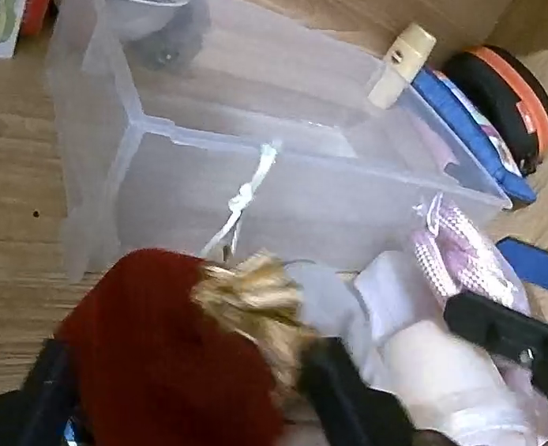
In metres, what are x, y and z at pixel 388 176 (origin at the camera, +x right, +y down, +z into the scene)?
(0.050, -0.020, 0.207)

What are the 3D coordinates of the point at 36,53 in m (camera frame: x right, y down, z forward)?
(-0.148, -0.110, 0.270)

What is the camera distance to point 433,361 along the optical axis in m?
0.176

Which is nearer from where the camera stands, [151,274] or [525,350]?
[151,274]

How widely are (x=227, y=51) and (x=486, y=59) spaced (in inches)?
13.33

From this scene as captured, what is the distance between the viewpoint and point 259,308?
0.119m

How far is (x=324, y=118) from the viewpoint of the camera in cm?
39.4

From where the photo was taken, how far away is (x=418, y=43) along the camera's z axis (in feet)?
1.540

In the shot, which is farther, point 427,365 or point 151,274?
point 427,365

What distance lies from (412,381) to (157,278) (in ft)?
0.354

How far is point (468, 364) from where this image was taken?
17.2cm

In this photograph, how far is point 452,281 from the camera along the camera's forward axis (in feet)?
0.625

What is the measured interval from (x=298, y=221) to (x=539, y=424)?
0.130m

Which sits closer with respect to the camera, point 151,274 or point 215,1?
point 151,274

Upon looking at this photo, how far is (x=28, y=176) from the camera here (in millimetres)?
199

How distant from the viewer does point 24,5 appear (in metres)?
0.236

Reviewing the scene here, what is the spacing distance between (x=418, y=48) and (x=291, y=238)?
1.140 ft
